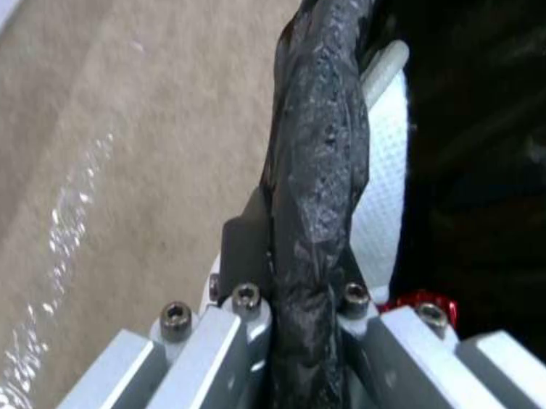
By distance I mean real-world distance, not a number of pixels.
how far is it the spot at pixel [482, 6] to the spot at pixel [33, 373]

Around 53.8 cm.

Could you work out the distance between the spot at pixel [8, 82] and the spot at pixel [114, 230]?

My estimate is 27.6 cm.

Report the depth value at the spot at pixel [114, 230].

54.6 cm or so.

Find the depth of the spot at pixel [90, 54].

Roughly 65.5 cm from the viewpoint.

Camera distance of the spot at pixel [33, 373]?

I'd estimate 43.4 cm.

Can you tell how far the spot at pixel [8, 82] is from the camera?

57.1 cm from the camera.

How far back from the lens is the spot at pixel [482, 6]?

Close to 16.5 cm.

